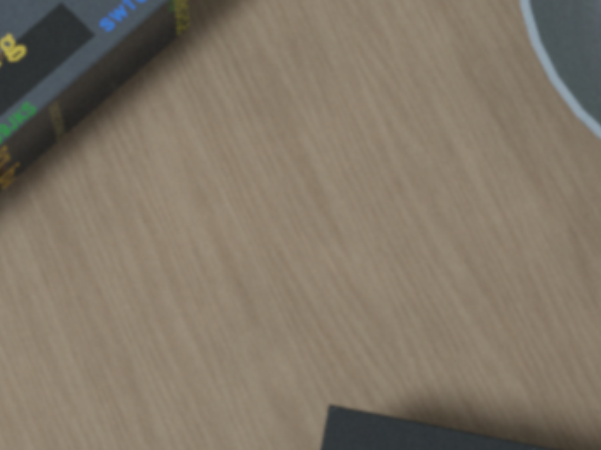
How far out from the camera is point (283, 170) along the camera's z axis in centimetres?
71.9

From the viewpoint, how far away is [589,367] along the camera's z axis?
0.70 meters

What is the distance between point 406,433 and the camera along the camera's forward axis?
0.64 m

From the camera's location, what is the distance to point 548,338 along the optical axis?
0.70 metres

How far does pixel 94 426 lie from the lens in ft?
2.25
